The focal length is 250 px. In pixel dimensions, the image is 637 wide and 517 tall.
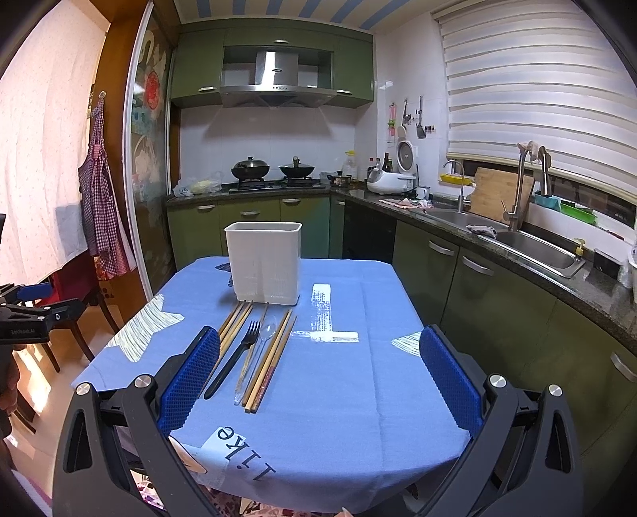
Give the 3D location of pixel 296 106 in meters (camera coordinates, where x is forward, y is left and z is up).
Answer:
(1.983, 0.192, 1.478)

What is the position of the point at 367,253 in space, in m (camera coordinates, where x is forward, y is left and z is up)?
(1.431, -0.301, 0.050)

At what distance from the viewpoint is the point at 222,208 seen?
1.68m

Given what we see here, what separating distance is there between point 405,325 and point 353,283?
0.19 m

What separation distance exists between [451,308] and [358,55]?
218.1cm

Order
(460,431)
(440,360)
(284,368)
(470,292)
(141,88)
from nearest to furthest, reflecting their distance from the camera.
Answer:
1. (440,360)
2. (460,431)
3. (284,368)
4. (470,292)
5. (141,88)

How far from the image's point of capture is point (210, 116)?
5.935 ft

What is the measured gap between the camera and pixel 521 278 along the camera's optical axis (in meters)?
0.51

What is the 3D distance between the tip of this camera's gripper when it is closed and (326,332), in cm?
29.9

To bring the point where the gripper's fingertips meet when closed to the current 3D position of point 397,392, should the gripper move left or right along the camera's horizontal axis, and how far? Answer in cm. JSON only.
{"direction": "right", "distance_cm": 11.0}

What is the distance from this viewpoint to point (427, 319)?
3.135 feet

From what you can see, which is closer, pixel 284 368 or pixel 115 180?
pixel 284 368

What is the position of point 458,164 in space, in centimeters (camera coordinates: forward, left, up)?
(135.3, -95.4, 65.8)

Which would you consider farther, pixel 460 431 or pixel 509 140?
pixel 509 140

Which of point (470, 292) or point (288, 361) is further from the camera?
point (470, 292)

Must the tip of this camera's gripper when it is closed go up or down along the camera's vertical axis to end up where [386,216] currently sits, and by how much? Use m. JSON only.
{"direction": "up", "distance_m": 0.268}

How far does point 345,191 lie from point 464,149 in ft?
3.03

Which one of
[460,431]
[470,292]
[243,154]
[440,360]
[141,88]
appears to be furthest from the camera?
[243,154]

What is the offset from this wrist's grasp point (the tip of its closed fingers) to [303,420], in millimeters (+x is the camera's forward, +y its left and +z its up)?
(123, 17, -155)

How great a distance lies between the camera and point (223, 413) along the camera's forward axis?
0.822ft

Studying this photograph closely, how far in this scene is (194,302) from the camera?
1.606 feet

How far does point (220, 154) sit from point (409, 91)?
1.72 meters

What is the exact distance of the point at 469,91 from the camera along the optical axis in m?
1.05

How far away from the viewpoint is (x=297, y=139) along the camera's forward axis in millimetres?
2139

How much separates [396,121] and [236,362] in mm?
2080

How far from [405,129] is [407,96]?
0.30 m

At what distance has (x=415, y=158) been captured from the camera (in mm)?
1512
